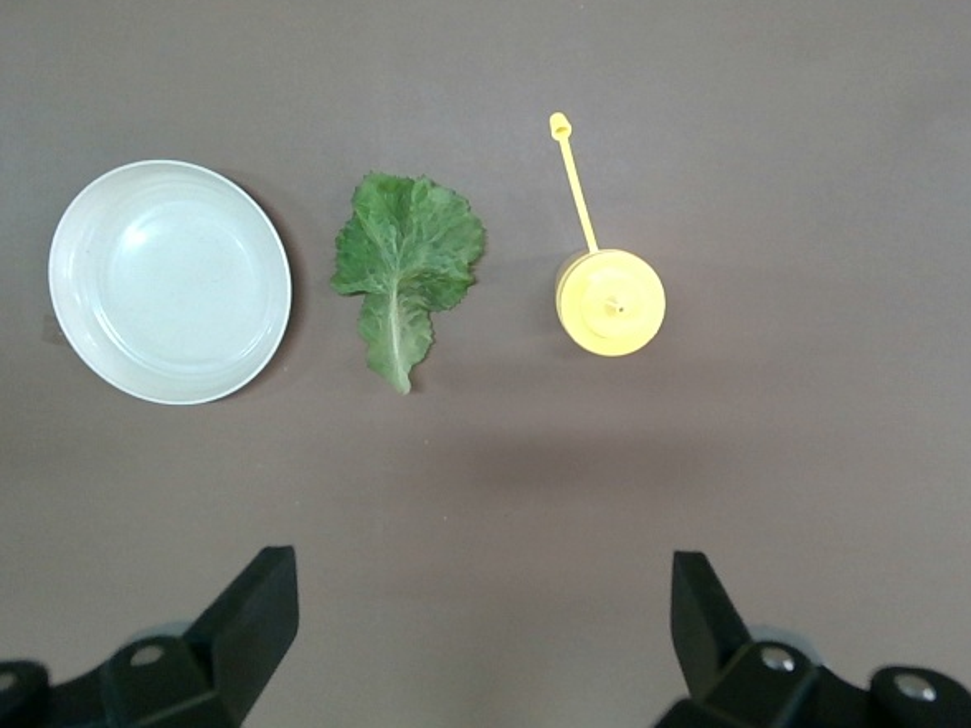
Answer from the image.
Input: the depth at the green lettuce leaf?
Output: about 20.3 inches
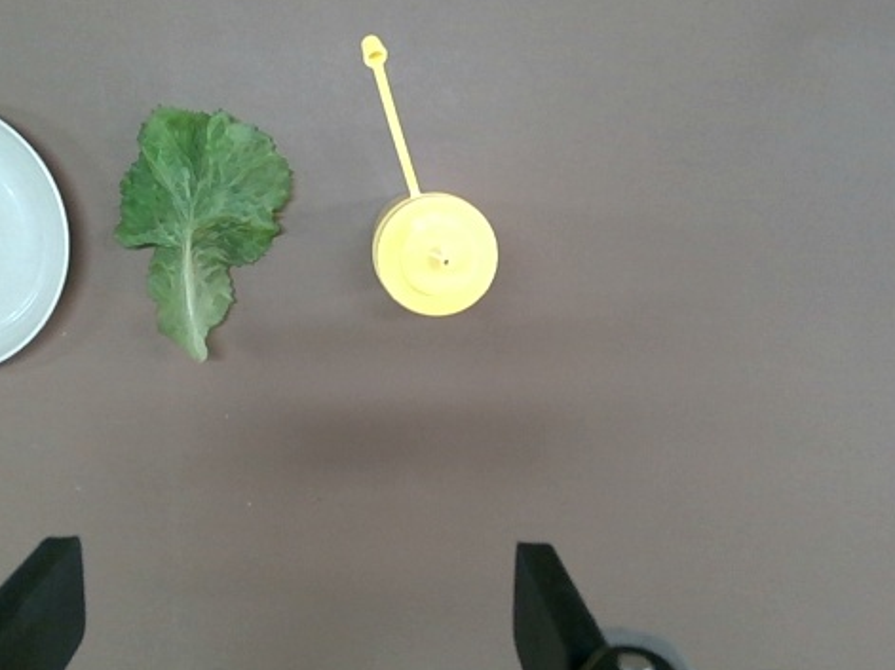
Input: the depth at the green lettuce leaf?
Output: about 20.3 inches
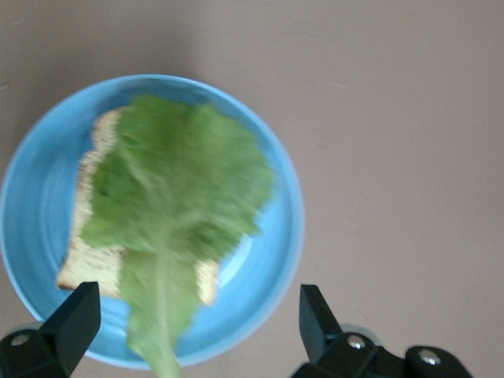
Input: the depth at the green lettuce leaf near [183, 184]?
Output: about 8.2 inches
